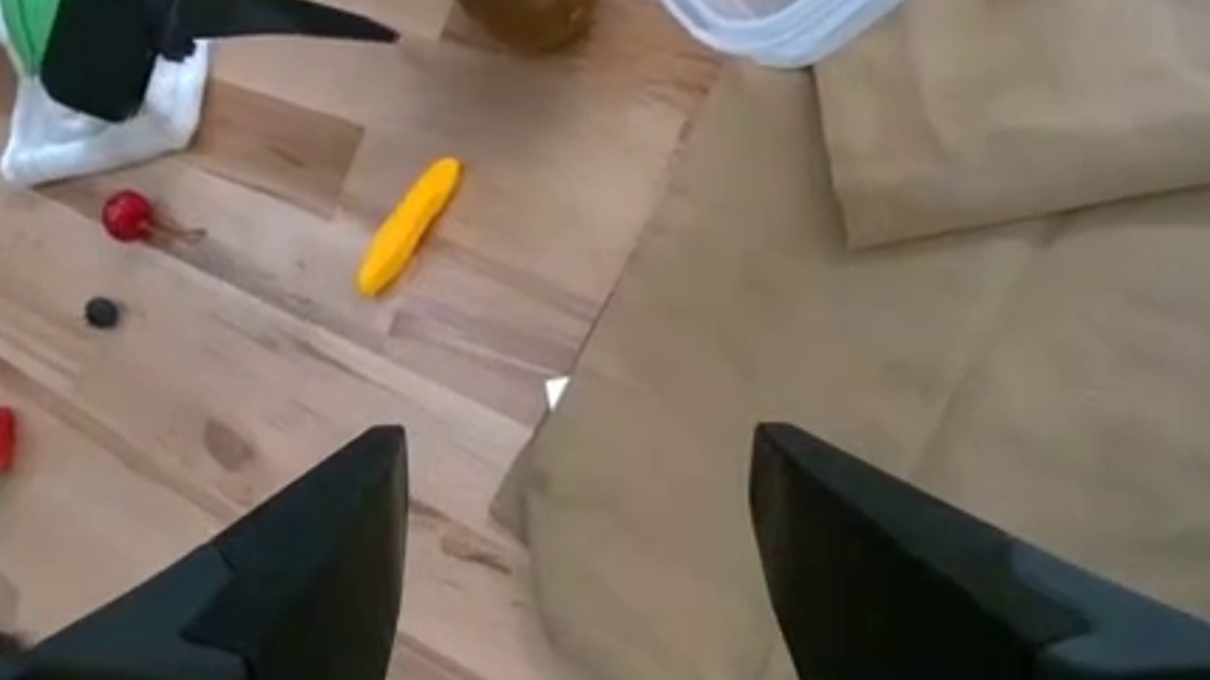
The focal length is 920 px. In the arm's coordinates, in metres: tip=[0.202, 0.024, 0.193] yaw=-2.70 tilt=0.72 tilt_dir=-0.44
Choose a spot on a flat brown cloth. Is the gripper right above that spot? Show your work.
Flat brown cloth: pixel (1055, 361)
Where the gripper would land: (865, 466)
Error right in the picture ≈ 0.055 m
Error up in the picture ≈ 0.030 m
Picture right, in the arm's axes = (cos(yaw), sin(yaw)) = (cos(-2.70), sin(-2.70)) = (-0.904, -0.427)
Picture up, in the arm's axes = (-sin(yaw), cos(yaw)) = (0.427, -0.904)
Move = error right × picture right + error up × picture up = 0.055 × (-0.904, -0.427) + 0.030 × (0.427, -0.904) = (-0.037, -0.051) m
Goal = tip + move = (0.202, 0.024) + (-0.037, -0.051) = (0.165, -0.027) m
Distance to move = √((-0.037)² + (-0.051)²) = 0.063 m
Lined up (within 0.02 m)? 0.063 ≥ 0.02, so no
